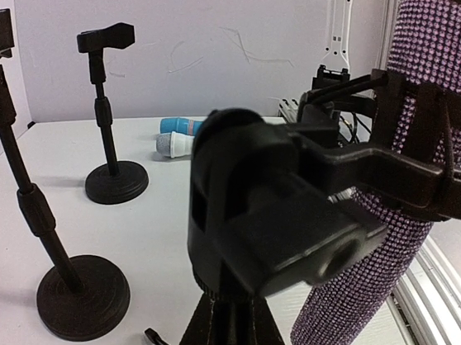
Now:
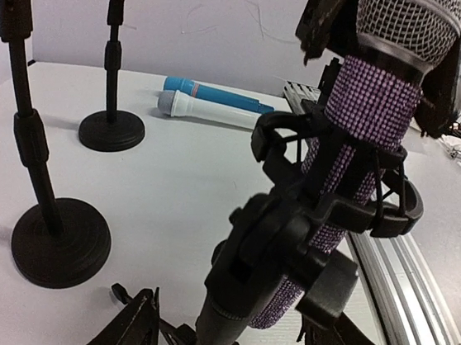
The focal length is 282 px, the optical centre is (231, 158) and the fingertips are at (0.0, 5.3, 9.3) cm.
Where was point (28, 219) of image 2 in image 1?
[49, 280]
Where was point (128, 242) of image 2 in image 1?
[147, 288]
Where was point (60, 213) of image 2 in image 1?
[77, 271]
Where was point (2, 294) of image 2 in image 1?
out of view
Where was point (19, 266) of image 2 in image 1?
[47, 324]
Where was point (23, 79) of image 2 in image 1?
[18, 162]
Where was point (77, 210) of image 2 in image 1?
[93, 265]
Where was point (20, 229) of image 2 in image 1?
[43, 291]
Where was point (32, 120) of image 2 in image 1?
[34, 195]
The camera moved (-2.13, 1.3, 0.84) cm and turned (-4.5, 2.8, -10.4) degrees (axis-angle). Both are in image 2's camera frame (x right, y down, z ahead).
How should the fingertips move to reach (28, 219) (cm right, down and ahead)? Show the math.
In image 1: (49, 280)
Lens distortion: too large to triangulate
Depth by eye: about 23.8 cm
Right of the camera: about -21.3 cm
Down from the camera: about 6.4 cm
Offset = (right, down, depth) - fingertips = (-21.3, 6.4, 23.8) - (0.0, 5.3, 9.3) = (-21.3, 1.1, 14.5) cm
Between the fingers? no
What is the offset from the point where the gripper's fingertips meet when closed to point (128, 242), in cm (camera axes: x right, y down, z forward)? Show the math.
In image 1: (147, 288)
Lens distortion: too large to triangulate
Depth by eye: about 27.4 cm
Right of the camera: about -10.8 cm
Down from the camera: about 8.8 cm
Offset = (right, down, depth) - fingertips = (-10.8, 8.8, 27.4) - (0.0, 5.3, 9.3) = (-10.8, 3.5, 18.1) cm
Between the fingers? no
